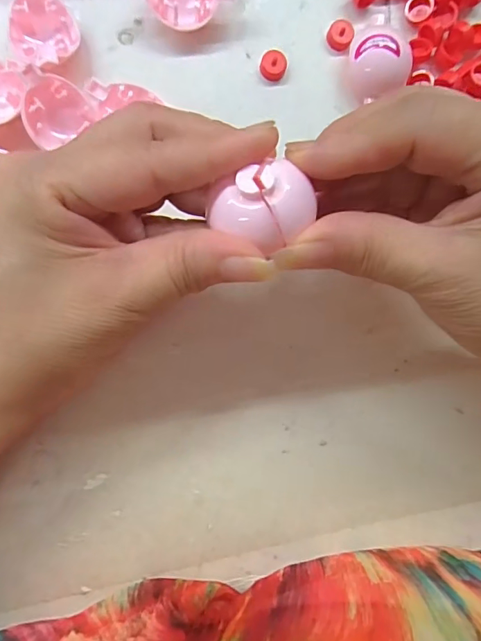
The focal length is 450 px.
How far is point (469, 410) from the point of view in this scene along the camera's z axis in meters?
0.23

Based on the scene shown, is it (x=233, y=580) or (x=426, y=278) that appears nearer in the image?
(x=426, y=278)

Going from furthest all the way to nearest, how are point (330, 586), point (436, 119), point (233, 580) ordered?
point (233, 580), point (330, 586), point (436, 119)

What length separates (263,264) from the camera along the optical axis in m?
0.14

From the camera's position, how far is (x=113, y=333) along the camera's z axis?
0.14 m

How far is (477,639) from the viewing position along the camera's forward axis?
0.567ft

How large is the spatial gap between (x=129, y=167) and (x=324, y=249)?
0.210 feet

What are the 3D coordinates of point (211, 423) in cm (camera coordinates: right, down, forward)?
(-1.4, 4.9, 21.5)

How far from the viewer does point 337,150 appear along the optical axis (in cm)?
13.7

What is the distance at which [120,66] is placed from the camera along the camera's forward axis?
20.7 cm

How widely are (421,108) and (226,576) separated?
215 mm

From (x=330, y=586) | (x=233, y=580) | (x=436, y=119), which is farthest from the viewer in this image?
(x=233, y=580)

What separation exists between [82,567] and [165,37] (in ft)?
0.82

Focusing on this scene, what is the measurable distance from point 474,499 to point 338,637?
102 mm

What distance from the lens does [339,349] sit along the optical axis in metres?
0.22

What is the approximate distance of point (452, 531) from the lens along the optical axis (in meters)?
0.23

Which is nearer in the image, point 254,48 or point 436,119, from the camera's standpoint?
point 436,119

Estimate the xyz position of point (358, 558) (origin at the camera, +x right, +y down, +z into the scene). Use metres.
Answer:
(0.054, 0.109, 0.206)

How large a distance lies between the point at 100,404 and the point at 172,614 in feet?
0.30

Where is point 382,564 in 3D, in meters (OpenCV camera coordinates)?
(0.063, 0.108, 0.200)

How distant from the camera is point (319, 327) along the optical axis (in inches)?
8.65

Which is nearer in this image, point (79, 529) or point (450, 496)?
point (79, 529)
